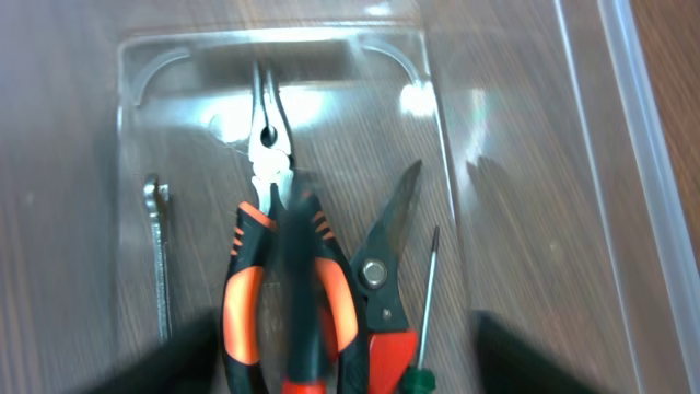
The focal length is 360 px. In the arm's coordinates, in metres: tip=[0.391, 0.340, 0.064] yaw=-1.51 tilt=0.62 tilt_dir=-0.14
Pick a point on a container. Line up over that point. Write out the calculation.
Container: at (494, 89)
Where the gripper would land: (331, 305)
Error right in the picture: about 0.092 m
Error up in the picture: about 0.111 m
Picture right, in the arm's axes = (cos(yaw), sin(yaw)) = (cos(-1.51), sin(-1.51)) = (0.061, -0.998)
Picture up, in the arm's axes = (-sin(yaw), cos(yaw)) = (0.998, 0.061)
Move = error right * picture right + error up * picture up = 0.092 * (0.061, -0.998) + 0.111 * (0.998, 0.061) = (0.116, -0.085) m
Target = tip + move = (0.391, 0.340) + (0.116, -0.085) = (0.507, 0.255) m
Length of the move = sqrt(0.116^2 + (-0.085)^2) = 0.144 m
Lined up already (within 0.02 m)? 0.144 >= 0.02, so no
